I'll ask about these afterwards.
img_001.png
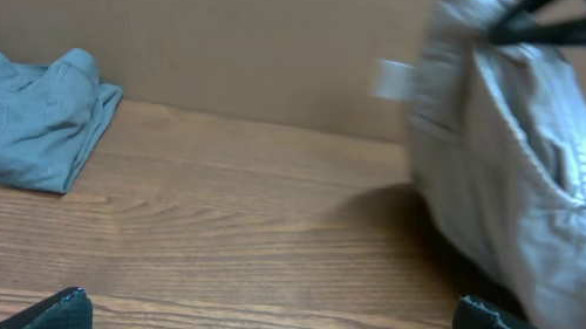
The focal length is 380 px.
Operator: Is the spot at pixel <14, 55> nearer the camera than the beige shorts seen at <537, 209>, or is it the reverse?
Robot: beige shorts seen at <537, 209>
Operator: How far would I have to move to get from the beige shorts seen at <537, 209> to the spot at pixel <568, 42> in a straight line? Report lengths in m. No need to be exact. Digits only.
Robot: 0.11
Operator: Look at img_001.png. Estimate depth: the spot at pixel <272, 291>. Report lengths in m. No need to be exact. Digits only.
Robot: 0.32
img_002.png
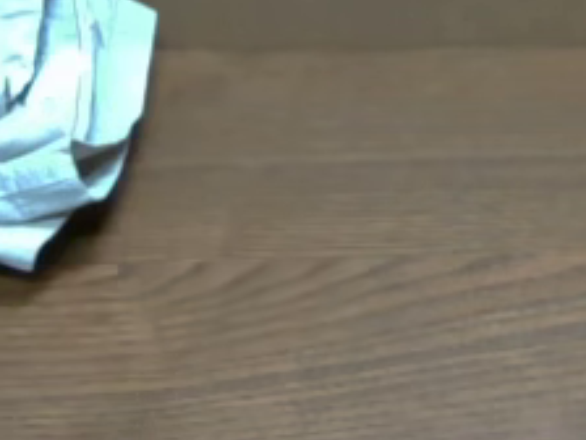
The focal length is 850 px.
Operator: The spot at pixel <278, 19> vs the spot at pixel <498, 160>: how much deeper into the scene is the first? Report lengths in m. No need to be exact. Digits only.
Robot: 0.13
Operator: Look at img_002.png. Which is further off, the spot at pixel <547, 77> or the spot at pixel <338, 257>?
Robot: spot at pixel <547, 77>
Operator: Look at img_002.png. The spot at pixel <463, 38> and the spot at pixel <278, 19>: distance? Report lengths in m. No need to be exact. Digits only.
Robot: 0.14
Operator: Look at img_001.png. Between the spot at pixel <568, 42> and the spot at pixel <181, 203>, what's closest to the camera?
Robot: spot at pixel <568, 42>
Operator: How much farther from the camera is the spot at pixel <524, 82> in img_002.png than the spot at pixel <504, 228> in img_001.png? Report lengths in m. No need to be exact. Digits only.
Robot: 0.27
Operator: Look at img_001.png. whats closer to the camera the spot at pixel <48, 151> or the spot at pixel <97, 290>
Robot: spot at pixel <97, 290>
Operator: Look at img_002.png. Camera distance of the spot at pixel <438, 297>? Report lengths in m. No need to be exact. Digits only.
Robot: 0.38
